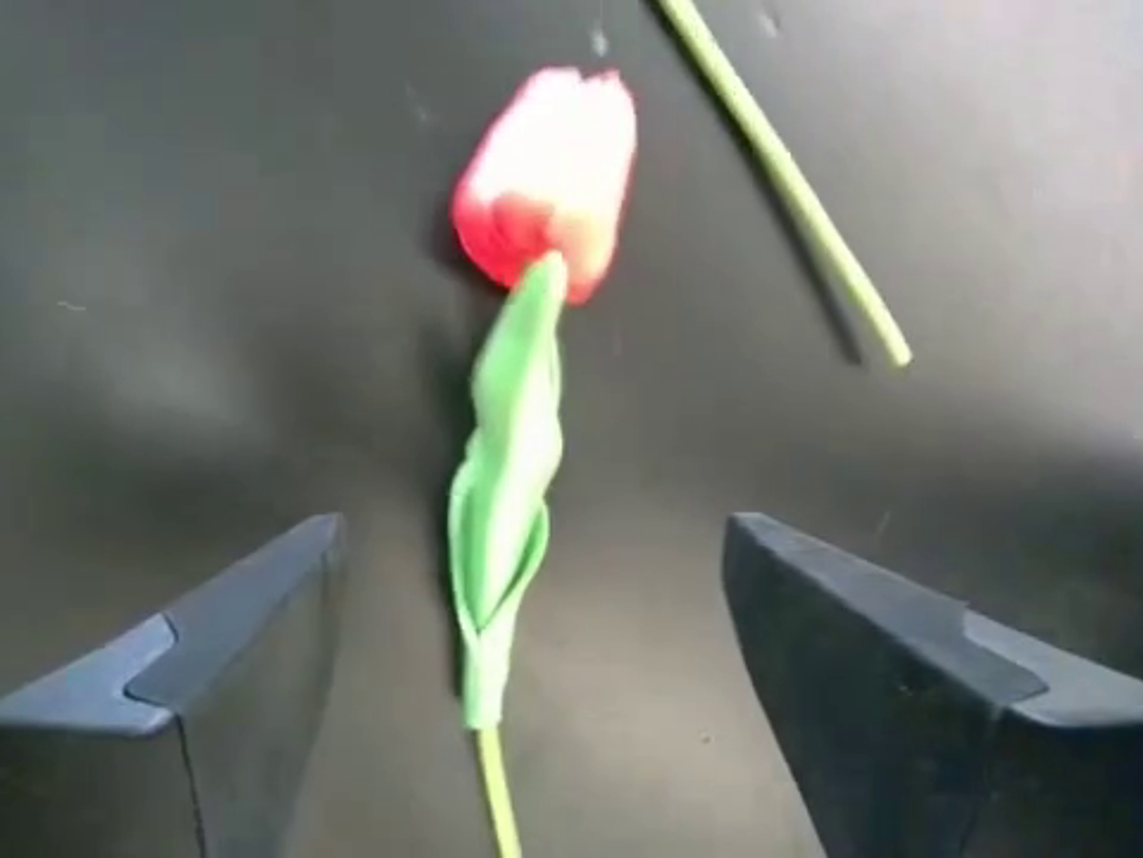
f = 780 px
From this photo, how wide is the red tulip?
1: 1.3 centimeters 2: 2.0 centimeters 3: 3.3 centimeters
3
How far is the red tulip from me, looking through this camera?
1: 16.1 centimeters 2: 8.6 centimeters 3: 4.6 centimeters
1
